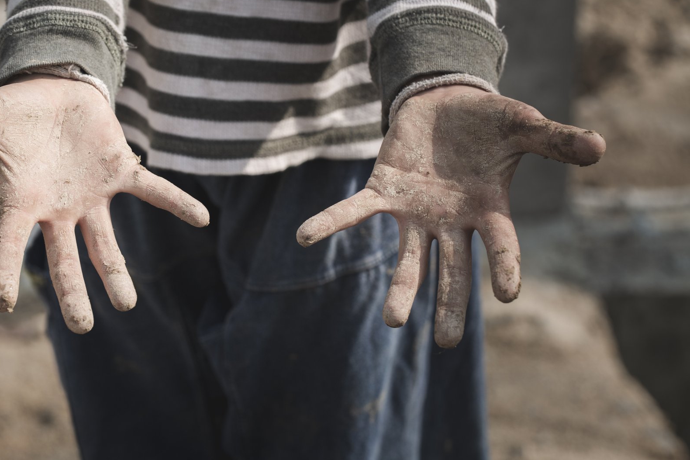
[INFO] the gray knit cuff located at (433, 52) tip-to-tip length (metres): 0.069
